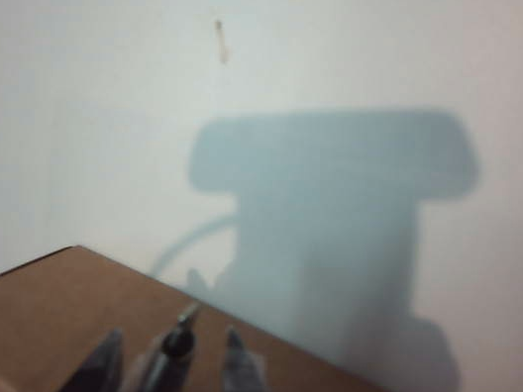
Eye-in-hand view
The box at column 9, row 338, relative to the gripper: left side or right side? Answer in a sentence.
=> The box is positioned to the gripper's left.
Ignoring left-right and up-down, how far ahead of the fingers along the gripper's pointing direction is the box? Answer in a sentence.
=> The along-axis distance from the fingertips to the box works out to 19 millimeters.
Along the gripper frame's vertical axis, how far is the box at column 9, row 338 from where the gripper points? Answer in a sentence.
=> The TCP, moving up or down in the tool frame to center on the box at column 9, row 338, needs to go 20 millimeters down.
